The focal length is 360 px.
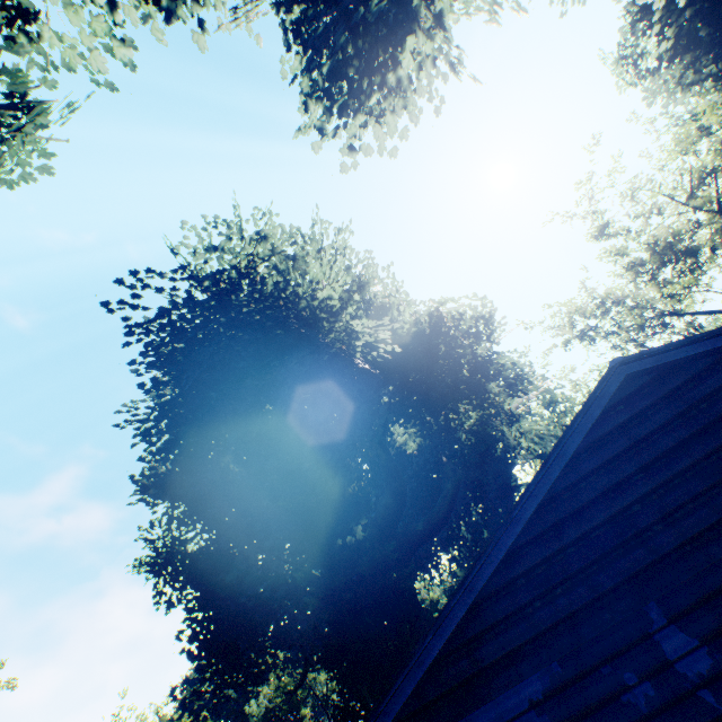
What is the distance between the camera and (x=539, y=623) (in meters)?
4.38

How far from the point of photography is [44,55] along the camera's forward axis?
8.14m

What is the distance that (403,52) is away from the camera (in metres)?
7.21

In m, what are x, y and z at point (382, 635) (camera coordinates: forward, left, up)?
(15.56, -0.95, -11.84)

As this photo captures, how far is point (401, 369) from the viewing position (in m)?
18.7

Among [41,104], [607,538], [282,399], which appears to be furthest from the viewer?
[282,399]

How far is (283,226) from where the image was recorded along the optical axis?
53.1 feet

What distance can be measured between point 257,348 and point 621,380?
13.5 metres

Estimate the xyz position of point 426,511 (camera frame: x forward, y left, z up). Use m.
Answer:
(23.78, -4.35, -9.92)

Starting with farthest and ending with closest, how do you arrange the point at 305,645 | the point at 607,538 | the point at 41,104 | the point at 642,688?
1. the point at 305,645
2. the point at 41,104
3. the point at 607,538
4. the point at 642,688

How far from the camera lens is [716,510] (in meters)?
4.22

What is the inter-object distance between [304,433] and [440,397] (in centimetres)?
657

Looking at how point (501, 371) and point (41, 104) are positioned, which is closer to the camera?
point (41, 104)

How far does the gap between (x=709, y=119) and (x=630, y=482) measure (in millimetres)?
29003

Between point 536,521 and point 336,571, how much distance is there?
56.3ft

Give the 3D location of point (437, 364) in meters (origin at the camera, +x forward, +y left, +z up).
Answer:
(16.61, -3.50, -0.18)

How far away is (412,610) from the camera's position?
16.4 m

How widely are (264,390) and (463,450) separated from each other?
17.0m

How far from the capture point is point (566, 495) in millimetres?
4930

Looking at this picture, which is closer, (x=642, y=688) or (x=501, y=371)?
(x=642, y=688)

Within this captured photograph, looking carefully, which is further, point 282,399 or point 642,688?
point 282,399

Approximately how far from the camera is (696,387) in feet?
16.2

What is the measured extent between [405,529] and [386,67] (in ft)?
65.0
